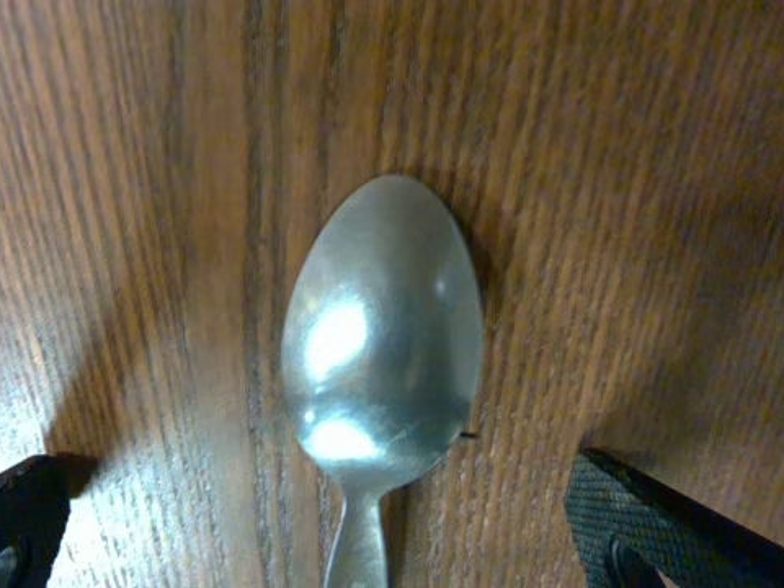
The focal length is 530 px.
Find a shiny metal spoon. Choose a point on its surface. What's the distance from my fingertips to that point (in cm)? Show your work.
Where the fingertips would meet: pixel (314, 482), depth ~ 9.5 cm
Shiny metal spoon: pixel (381, 334), depth ~ 7.5 cm
Ahead = object depth - fingertip depth = 7.5 - 9.5 = -2.0 cm
Right of the fingertips ~ 1.0 cm
Down from the fingertips ~ -2.8 cm
Total distance = sqrt(ahead**2 + right**2 + down**2) = sqrt((-2.0)**2 + 1.0**2 + (-2.8)**2) = 3.6 cm
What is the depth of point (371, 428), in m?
0.08
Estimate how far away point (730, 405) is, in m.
0.09
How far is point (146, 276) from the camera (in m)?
0.08
